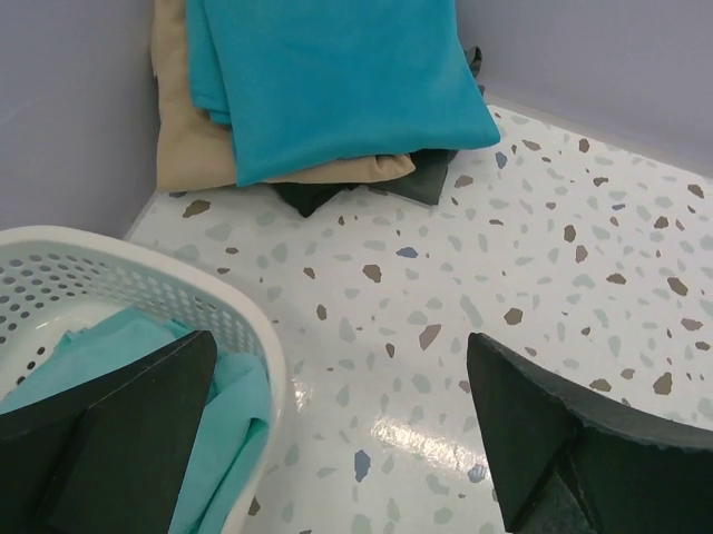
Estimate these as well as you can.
From the tips of the fingers, how far forward along the approach axis is the cloth located at <194, 156>? I need it in centimetres. Return JSON.
Answer: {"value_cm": 23.3}
Sideways move to line up with the cloth located at <194, 156>, please. I need it in centimetres. Return JSON. Positive means right.
Answer: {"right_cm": -13.2}
